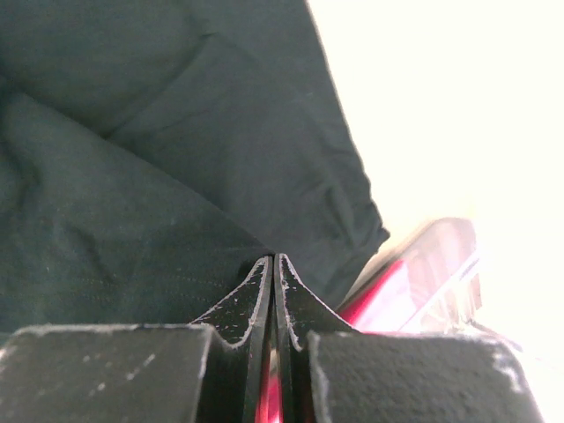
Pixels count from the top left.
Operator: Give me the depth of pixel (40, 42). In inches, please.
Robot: Somewhere near 7.1in.
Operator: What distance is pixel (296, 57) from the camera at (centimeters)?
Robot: That's 25.6cm.
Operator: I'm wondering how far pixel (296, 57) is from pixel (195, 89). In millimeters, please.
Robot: Around 82mm, point to point.
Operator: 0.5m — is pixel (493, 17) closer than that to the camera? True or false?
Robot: True.
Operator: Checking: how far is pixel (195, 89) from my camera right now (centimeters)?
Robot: Its depth is about 22.5cm.
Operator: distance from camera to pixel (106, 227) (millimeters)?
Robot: 191mm or so.
